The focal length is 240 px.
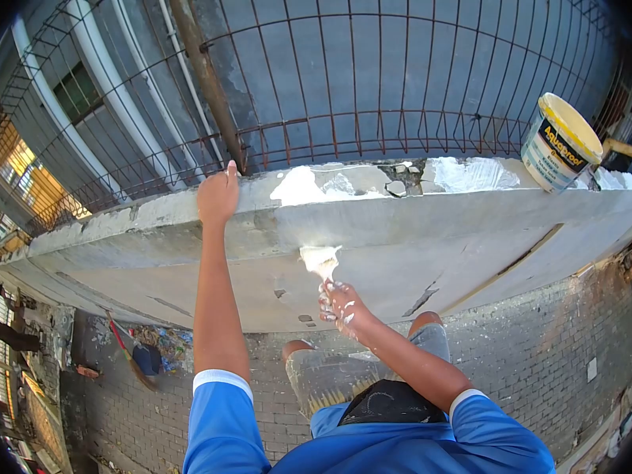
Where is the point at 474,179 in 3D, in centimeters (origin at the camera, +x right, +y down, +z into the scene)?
(33.3, -12.2, 42.3)

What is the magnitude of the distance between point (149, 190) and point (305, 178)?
74.8 cm

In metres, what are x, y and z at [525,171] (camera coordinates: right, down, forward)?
(0.512, -0.160, 0.413)

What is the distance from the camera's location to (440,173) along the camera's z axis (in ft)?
1.443

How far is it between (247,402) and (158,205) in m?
0.483

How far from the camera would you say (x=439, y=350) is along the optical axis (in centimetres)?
55.1

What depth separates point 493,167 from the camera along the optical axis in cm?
42.6

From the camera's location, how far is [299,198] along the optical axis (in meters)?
0.478

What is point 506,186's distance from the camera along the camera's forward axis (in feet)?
1.322

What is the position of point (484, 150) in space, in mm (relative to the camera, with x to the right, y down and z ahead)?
(632, -323, 710)

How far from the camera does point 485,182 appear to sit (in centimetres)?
41.5

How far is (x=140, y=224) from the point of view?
0.474 metres

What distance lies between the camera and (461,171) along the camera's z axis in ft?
1.424

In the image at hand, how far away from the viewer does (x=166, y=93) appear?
2.893ft
